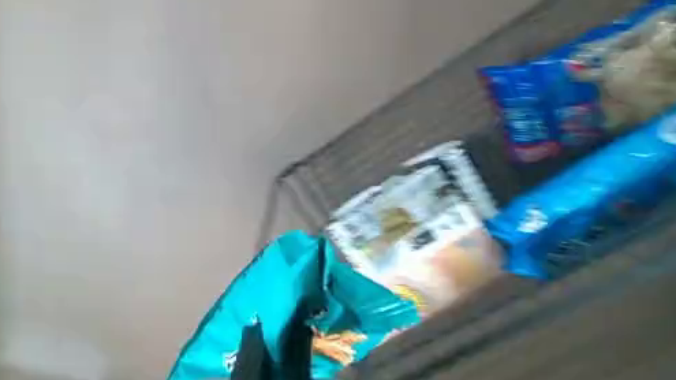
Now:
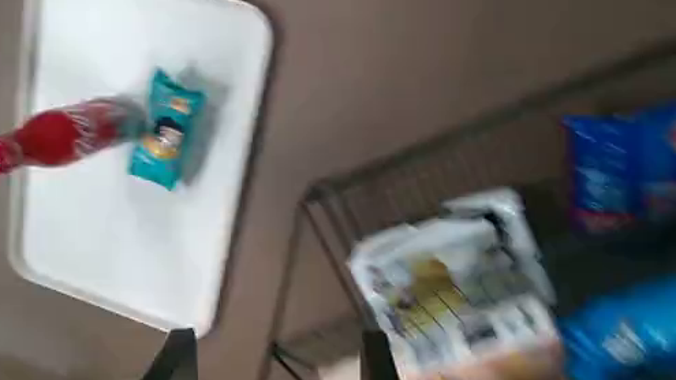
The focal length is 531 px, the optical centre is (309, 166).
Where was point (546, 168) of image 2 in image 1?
[483, 118]
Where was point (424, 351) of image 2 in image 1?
[380, 265]
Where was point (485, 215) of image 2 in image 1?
[433, 163]
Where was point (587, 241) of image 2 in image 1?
[525, 172]
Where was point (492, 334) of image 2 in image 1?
[431, 238]
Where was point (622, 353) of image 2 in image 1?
[532, 227]
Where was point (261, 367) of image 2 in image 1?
hidden
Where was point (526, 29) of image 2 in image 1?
[442, 3]
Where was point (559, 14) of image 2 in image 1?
out of view
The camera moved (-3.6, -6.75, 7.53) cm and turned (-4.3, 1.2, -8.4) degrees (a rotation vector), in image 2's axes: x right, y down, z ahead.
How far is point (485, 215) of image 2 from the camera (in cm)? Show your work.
Same point in image 1: (433, 163)
Lens distortion: small
Corrected for the turn = (433, 163) rotated by (4.3, -1.2, 8.4) degrees = (424, 141)
Disparity in y = 141 - 215 = -74 px
Pixels from centre = 141 - 166 = -25 px
Depth = (focal length × move down - pixels from centre × move ahead) / disparity = (531 × (-6.75) - (-25) × 7.53) / (-74) = (-3584.25 - (-188.25)) / (-74) = -3396 / (-74) = 45.9 cm
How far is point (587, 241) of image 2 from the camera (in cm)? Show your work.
Same point in image 1: (525, 172)
Lens distortion: small
Corrected for the turn = (525, 172) rotated by (4.3, -1.2, 8.4) degrees = (512, 163)
Disparity in y = 163 - 241 = -78 px
Pixels from centre = 163 - 166 = -3 px
Depth = (focal length × move down - pixels from centre × move ahead) / disparity = (531 × (-6.75) - (-3) × 7.53) / (-78) = (-3584.25 - (-22.59)) / (-78) = -3561.66 / (-78) = 45.7 cm
